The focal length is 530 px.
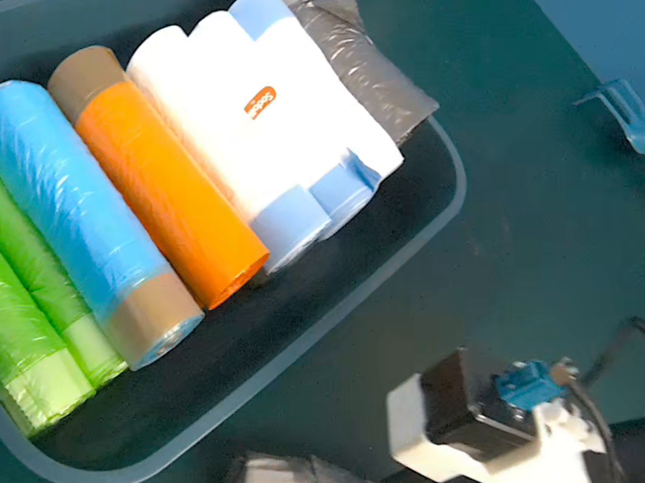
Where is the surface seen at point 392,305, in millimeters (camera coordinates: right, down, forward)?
(47, 47, 414)

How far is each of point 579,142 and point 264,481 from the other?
509mm

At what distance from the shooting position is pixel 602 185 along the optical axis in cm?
61.8

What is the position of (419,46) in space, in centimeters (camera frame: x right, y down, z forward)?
(8.6, -17.7, 58.1)

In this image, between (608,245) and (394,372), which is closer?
(394,372)

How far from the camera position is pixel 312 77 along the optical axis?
1.164ft

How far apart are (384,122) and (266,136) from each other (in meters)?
0.091

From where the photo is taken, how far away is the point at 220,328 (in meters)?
0.332

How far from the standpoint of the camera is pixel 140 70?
29.7cm

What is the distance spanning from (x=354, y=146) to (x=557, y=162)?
32.3 cm

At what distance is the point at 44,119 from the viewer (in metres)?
0.248

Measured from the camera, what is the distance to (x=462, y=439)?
7.97 inches

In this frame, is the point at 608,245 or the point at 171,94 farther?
the point at 608,245

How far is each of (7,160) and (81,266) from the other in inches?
2.57

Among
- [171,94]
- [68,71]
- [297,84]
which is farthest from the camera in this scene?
[297,84]

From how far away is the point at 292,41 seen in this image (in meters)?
0.359

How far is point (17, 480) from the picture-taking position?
23.9 centimetres
